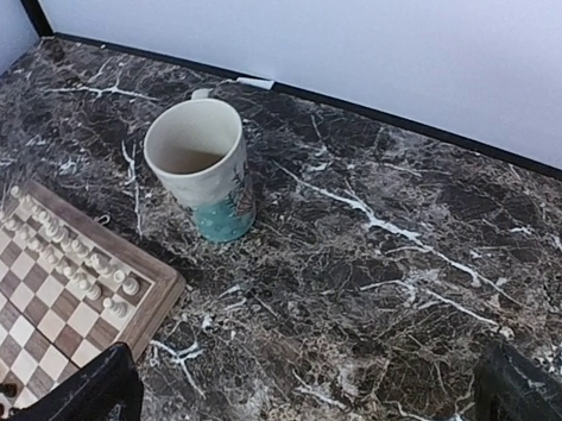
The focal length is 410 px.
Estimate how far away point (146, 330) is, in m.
0.361
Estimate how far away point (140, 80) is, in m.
0.625
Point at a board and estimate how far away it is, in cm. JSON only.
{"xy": [38, 327], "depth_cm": 35.1}
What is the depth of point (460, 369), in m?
0.336
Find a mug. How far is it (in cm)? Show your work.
Location: (194, 146)
Edges: (174, 194), (244, 144)
Span in pixels = √((244 − 174)² + (194 − 144)²) = 86 px
Physical span ≈ 7.6 cm
Depth = focal length × physical span / span in pixels = 410 × 7.6 / 86 = 36.2 cm
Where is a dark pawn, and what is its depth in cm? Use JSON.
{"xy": [4, 389], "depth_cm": 29.8}
